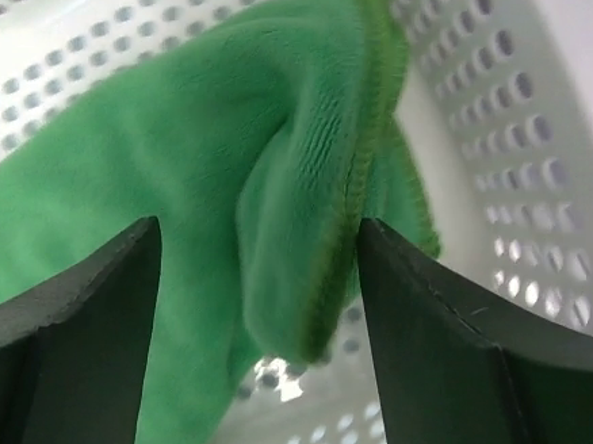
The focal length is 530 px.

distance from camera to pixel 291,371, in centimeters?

Around 23.2 cm.

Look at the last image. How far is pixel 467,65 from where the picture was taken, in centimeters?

Around 17.6 cm.

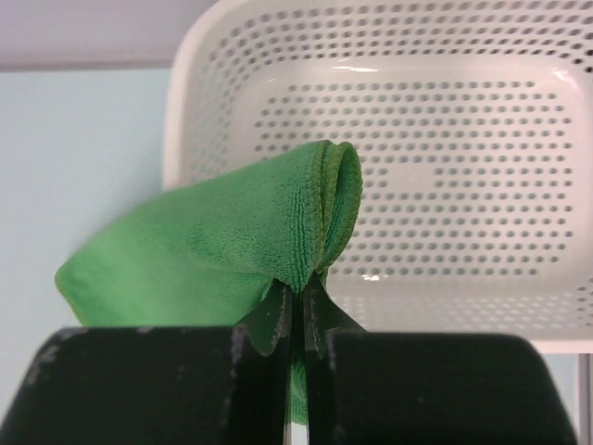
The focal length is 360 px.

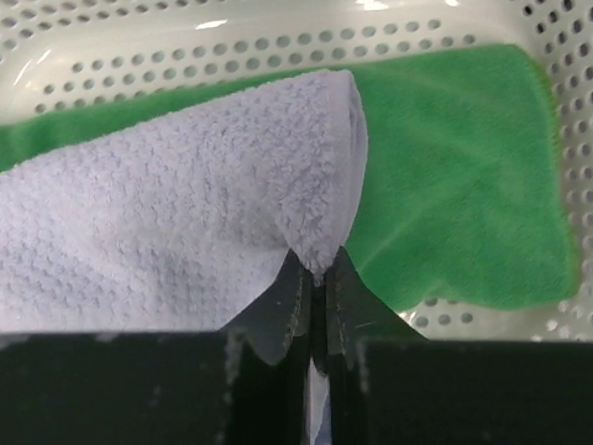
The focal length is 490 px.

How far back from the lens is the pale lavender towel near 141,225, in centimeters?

Around 18.0 cm.

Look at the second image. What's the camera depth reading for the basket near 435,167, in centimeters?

Around 32.1 cm.

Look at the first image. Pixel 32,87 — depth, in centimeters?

Around 22.7 cm.

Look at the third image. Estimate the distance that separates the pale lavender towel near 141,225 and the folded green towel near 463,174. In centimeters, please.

Around 16.8 cm.

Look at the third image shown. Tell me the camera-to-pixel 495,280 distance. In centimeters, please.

Around 25.7 cm.

